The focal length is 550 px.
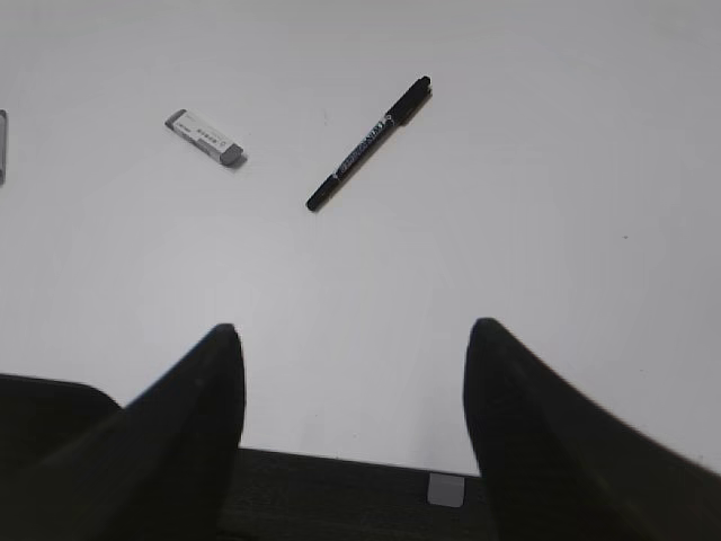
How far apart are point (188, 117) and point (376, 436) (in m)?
0.247

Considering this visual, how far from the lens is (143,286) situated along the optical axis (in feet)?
1.123

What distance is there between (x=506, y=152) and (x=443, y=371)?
16.5 cm

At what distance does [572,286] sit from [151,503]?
32.0 cm

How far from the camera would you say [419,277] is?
348 millimetres

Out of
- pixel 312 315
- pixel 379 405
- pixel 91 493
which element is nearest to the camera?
pixel 91 493

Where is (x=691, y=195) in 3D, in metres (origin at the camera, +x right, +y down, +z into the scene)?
(0.223, -0.037, 0.379)

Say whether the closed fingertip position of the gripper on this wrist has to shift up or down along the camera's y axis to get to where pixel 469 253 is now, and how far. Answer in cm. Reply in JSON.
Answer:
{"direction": "up", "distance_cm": 2.3}

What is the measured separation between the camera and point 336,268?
350 mm

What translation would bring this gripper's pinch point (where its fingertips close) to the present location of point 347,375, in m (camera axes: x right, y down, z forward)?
(-0.008, 0.047, 0.199)

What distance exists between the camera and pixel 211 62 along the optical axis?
42.3cm

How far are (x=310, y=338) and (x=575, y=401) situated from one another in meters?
0.253

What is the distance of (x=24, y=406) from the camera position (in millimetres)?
304

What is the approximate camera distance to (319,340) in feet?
1.080

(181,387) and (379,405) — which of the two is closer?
(181,387)

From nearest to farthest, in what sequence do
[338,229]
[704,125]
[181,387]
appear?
[181,387]
[338,229]
[704,125]

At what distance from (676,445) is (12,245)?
412 mm

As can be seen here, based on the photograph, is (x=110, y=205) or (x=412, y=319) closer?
(x=412, y=319)

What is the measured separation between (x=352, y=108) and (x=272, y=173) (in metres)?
0.079

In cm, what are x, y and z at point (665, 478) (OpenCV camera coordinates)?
(3.6, 2.7, 6.6)

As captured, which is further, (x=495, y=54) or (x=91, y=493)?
(x=495, y=54)

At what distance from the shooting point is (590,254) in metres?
0.358

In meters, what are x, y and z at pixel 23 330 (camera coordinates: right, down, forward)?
(-0.200, 0.048, 0.329)

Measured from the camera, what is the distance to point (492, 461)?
0.104 meters

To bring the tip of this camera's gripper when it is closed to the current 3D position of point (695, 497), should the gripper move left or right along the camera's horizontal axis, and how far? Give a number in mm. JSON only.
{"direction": "right", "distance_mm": 38}

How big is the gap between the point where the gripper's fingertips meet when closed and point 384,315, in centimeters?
21.7

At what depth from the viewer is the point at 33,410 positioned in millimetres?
303
